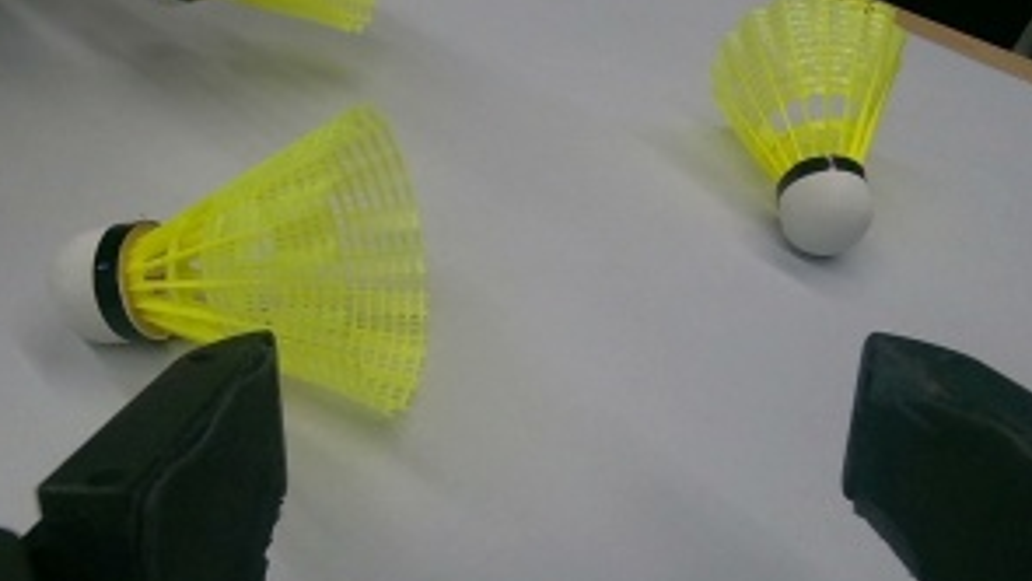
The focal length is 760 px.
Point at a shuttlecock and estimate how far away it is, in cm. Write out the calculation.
Position in the image: (806, 64)
Edges: (719, 99), (873, 129)
Apparent size = √((873 − 719)² + (129 − 99)²) = 157 px
Physical size ≈ 5.2 cm
Distance = focal length × physical size / apparent size = 760 × 5.2 / 157 = 25.2 cm
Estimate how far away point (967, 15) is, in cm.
147.3
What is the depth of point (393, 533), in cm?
15.1
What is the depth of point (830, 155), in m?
0.228
